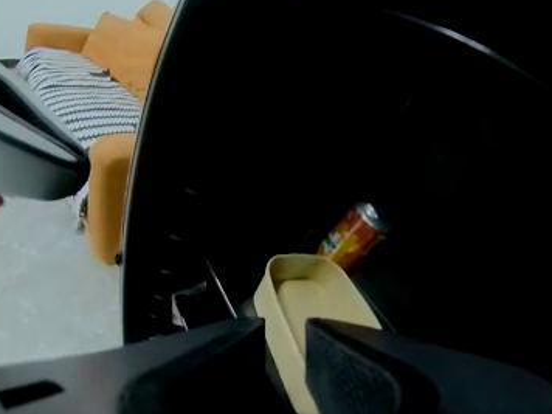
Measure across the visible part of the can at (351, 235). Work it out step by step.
Real size ~ 5.2 cm
Endpoints: (338, 223), (367, 250)
Apparent size = sqrt((367 - 338)**2 + (250 - 223)**2) = 40 px
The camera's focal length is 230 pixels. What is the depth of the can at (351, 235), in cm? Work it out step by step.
Distance = focal length * real size / apparent size = 230 * 5.2 / 40 = 29.9 cm
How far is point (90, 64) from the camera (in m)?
0.99
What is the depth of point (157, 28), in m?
0.93
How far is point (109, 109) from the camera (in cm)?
77.4
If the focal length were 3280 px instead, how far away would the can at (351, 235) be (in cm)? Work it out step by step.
Distance = focal length * real size / apparent size = 3280 * 5.2 / 40 = 426.4 cm
